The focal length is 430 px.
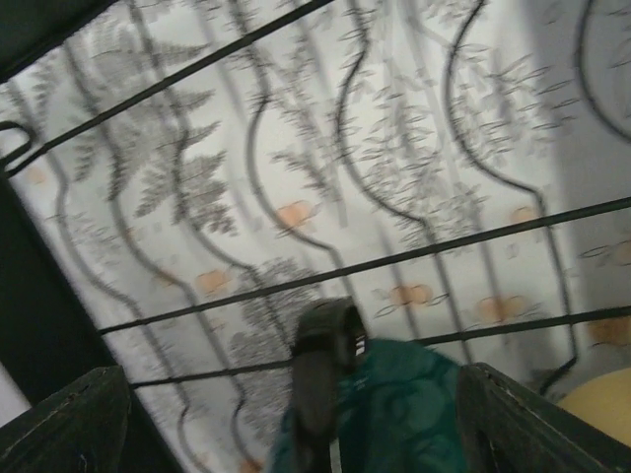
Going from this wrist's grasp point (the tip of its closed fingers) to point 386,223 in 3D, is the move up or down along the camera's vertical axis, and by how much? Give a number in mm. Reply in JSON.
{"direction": "up", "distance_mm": 40}

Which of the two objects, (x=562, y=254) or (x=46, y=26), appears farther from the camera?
(x=562, y=254)

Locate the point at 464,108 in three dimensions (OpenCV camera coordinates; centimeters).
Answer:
(5.3, -4.6, 15.6)

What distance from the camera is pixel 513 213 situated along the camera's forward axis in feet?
0.549

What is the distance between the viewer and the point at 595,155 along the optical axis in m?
0.153

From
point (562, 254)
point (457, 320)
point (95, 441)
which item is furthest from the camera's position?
point (457, 320)

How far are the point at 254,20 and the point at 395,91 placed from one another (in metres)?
0.060

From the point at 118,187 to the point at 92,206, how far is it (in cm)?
2.2

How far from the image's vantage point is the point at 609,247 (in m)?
0.165

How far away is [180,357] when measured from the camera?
240 millimetres

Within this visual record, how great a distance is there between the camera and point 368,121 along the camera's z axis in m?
0.166

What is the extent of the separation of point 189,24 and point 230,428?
220 millimetres

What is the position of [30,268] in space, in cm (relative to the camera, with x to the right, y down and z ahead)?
(-13.4, 1.5, 18.9)

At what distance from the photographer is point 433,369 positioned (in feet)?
0.529

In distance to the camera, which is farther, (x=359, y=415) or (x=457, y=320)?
(x=457, y=320)

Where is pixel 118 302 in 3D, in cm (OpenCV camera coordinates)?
(-11.0, 3.7, 23.0)

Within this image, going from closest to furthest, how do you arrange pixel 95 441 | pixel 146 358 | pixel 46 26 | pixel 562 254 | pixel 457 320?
pixel 95 441, pixel 46 26, pixel 562 254, pixel 457 320, pixel 146 358

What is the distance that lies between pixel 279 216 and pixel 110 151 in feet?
0.289

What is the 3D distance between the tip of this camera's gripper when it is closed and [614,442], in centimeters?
5.8

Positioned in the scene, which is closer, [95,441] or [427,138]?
[95,441]

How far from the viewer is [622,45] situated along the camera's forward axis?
0.139 metres

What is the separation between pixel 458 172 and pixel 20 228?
0.194 m

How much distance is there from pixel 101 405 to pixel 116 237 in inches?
6.05

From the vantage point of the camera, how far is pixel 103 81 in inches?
7.22

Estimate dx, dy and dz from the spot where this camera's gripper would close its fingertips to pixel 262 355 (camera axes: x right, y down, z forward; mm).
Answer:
(-23, 29, 131)

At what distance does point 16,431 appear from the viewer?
61 mm

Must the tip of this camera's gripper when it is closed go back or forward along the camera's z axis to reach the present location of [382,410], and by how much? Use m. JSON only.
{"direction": "forward", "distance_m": 0.049}
